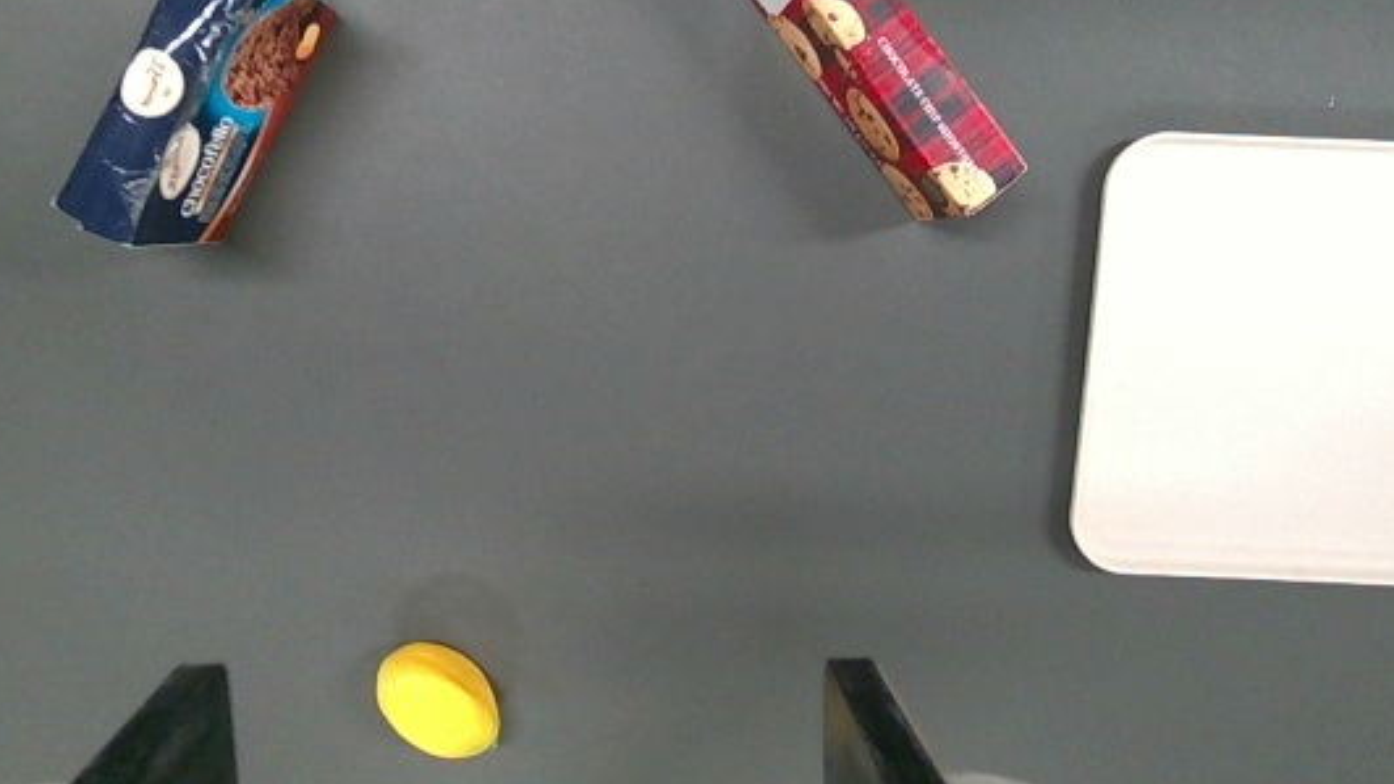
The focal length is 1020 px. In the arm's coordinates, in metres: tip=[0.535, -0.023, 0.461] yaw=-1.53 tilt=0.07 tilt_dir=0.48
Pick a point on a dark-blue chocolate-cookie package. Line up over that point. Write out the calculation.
Dark-blue chocolate-cookie package: at (192, 87)
Going straight down, the gripper lands at: (591, 350)
Offset right in the image: about -0.184 m
Offset up in the image: about 0.139 m
Image right, in the arm's axes = (cos(yaw), sin(yaw)) = (cos(-1.53), sin(-1.53)) = (0.041, -0.999)
Image up, in the arm's axes = (-sin(yaw), cos(yaw)) = (0.999, 0.041)
Move = offset right * image right + offset up * image up = -0.184 * (0.041, -0.999) + 0.139 * (0.999, 0.041) = (0.131, 0.190) m
Goal = tip + move = (0.535, -0.023) + (0.131, 0.190) = (0.666, 0.167) m
Length of the move = sqrt(0.131^2 + 0.190^2) = 0.231 m
Lined up already (within 0.02 m)? 0.231 >= 0.02, so no
